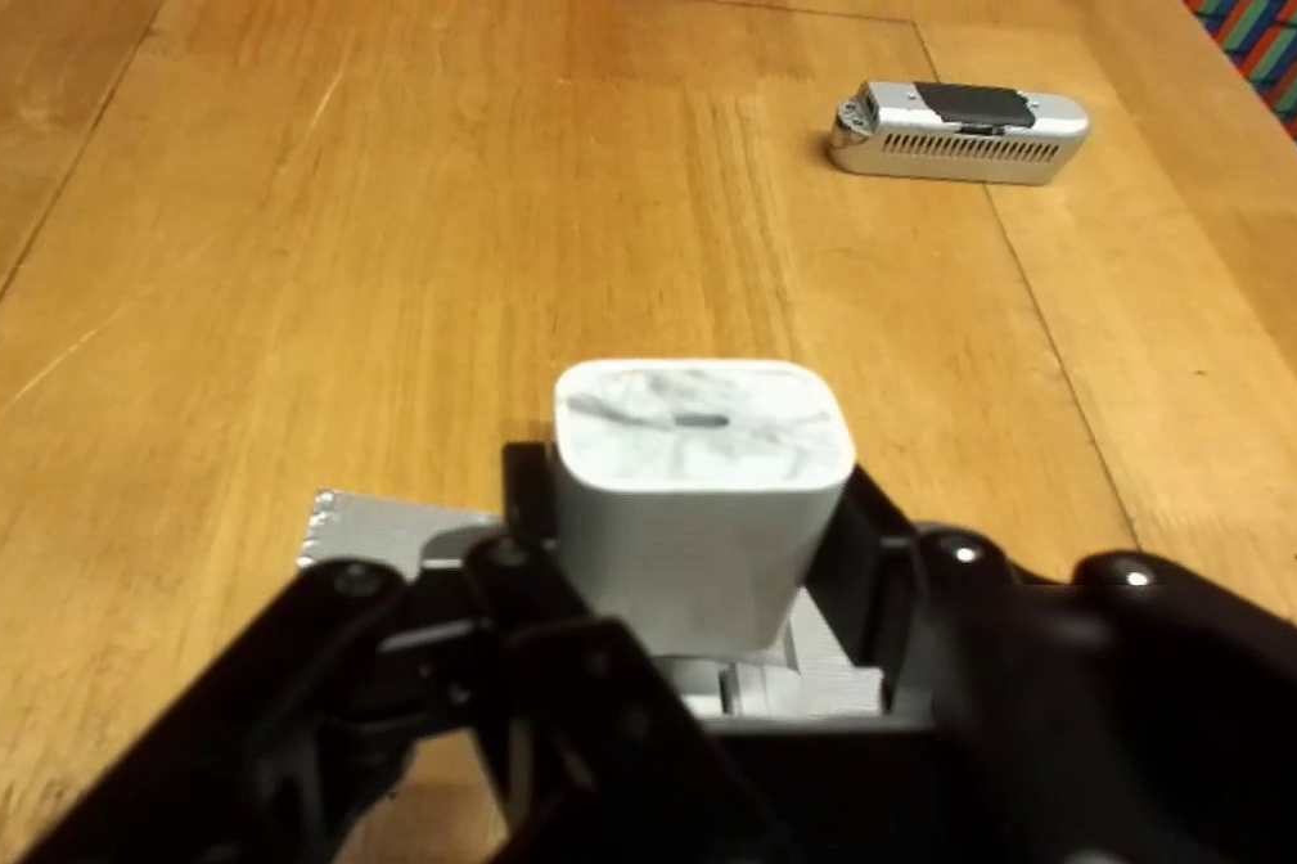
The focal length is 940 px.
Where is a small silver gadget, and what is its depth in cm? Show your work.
Location: (915, 130)
Endpoints: (833, 124), (1084, 139)
Size in pixels = √((1084 − 833)² + (139 − 124)²) = 251 px
Real size ≈ 8.8 cm
Distance = focal length × real size ÷ size in pixels = 940 × 8.8 ÷ 251 = 33.0 cm
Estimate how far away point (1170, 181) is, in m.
0.357
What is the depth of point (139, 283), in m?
0.268
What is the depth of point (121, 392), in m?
0.243
